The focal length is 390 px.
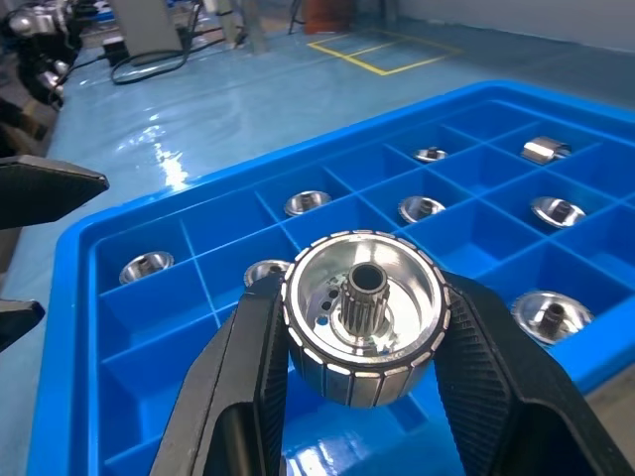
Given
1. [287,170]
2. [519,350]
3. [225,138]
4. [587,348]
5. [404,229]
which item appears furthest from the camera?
[225,138]

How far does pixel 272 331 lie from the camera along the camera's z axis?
7.3 centimetres

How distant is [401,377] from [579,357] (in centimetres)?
9.2

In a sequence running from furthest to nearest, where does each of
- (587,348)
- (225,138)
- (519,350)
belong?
1. (225,138)
2. (587,348)
3. (519,350)

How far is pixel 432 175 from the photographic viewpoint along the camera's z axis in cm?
25.6

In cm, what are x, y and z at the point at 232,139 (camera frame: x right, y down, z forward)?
(-9.0, -11.8, 46.5)

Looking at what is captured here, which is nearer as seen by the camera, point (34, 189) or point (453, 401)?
point (453, 401)

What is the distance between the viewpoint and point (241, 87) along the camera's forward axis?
61.9cm

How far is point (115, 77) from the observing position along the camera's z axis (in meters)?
0.803

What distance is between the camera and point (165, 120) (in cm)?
55.4

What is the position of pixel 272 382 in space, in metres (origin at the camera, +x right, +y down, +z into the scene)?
(-0.006, 0.025, 0.068)

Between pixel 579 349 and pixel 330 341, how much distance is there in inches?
4.04

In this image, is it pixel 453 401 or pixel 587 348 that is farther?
pixel 587 348

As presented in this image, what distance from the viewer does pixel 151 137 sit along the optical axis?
1.682 ft

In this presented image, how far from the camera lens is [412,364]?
0.241ft

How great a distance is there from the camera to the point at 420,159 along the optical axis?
11.41 inches

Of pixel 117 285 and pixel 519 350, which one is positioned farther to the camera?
pixel 117 285

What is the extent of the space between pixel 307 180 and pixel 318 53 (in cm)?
53.3

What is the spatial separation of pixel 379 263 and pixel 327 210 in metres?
0.156

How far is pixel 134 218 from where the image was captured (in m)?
0.248

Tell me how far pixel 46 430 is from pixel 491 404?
0.473 ft

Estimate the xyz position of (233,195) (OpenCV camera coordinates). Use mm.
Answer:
(-51, -29, 266)

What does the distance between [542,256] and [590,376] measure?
79 millimetres
